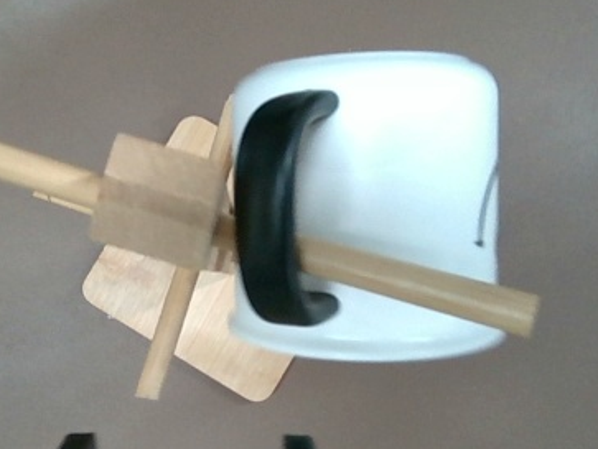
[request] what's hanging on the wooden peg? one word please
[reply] mug
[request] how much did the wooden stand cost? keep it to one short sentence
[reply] i can't tell what it cost from a photo.
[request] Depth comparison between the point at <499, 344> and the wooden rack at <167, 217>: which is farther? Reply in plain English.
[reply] The point at <499, 344> is further away.
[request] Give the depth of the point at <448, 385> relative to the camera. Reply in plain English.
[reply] It's about 480 millimeters away.
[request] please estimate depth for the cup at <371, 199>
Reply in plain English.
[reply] Estimated at 180 millimeters.
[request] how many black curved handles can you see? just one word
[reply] one
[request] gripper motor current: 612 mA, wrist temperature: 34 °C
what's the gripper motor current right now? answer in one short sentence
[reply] the gripper motor current is 612 mA.
